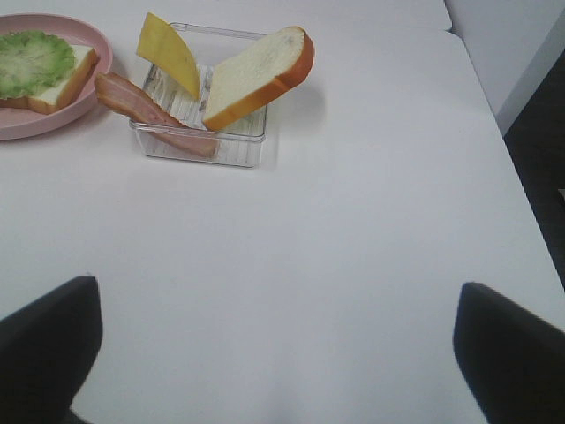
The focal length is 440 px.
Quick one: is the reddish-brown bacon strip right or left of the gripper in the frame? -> Left.
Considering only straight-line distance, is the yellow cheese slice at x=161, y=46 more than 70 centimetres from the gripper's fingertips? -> No.
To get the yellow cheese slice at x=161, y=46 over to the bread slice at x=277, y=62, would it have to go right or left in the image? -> Right.
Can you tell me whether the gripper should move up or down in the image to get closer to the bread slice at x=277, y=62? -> Up.
